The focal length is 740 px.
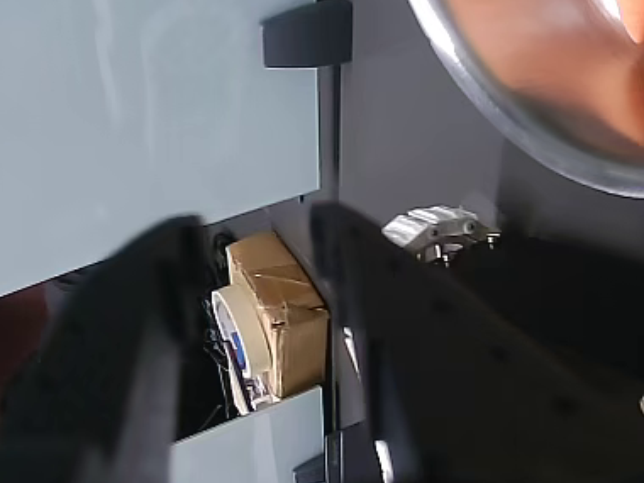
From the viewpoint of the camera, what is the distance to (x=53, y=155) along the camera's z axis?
1.662 ft

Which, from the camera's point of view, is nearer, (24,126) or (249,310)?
(24,126)

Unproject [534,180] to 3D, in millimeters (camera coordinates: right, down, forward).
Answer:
(120, -36, 402)

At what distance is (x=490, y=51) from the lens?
0.902 feet

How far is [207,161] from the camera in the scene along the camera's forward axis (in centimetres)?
57.0

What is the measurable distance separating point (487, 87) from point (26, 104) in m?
0.34

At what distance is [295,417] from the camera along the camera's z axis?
2.626 feet

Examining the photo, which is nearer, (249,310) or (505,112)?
(505,112)

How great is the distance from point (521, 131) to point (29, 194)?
390 millimetres

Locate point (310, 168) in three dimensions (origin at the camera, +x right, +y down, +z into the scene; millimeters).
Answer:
(-9, -62, 624)

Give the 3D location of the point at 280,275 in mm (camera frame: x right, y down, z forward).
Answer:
(-44, 36, 772)

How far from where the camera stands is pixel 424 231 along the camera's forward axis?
0.40 m

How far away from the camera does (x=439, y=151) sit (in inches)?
18.91

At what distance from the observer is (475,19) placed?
280mm

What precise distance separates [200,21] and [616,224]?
31.9 centimetres

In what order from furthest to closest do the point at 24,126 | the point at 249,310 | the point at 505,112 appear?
1. the point at 249,310
2. the point at 24,126
3. the point at 505,112

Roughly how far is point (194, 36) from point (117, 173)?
0.393ft

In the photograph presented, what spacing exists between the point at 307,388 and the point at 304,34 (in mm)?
420

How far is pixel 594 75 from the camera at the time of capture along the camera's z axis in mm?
278

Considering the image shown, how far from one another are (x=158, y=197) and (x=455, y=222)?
0.26 meters

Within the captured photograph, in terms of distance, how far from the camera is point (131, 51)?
0.49 meters

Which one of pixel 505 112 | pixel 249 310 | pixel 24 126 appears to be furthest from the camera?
pixel 249 310
